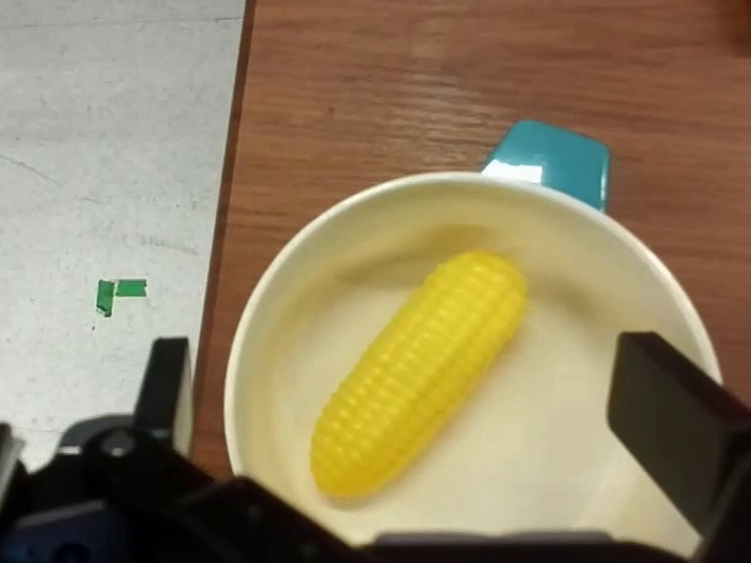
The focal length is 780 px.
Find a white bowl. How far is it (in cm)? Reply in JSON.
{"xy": [564, 430], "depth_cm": 24.1}
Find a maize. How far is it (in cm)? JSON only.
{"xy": [419, 376], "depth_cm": 23.0}
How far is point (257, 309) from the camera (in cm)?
21.9
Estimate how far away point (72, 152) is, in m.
1.125
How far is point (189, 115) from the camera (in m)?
1.102
